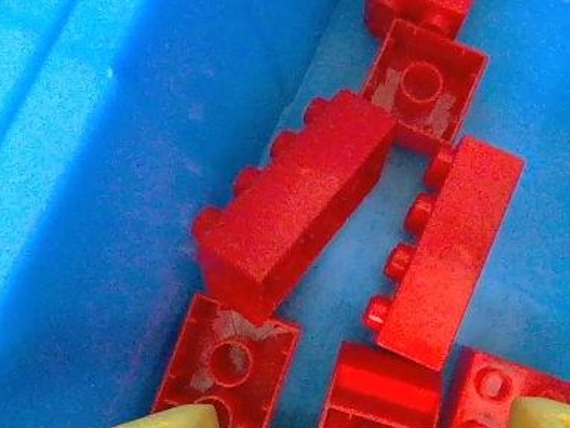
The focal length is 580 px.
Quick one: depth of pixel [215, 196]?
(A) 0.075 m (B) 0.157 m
B
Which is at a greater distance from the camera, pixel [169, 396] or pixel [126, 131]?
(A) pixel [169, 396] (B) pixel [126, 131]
A
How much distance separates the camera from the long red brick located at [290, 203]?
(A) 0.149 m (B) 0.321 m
A
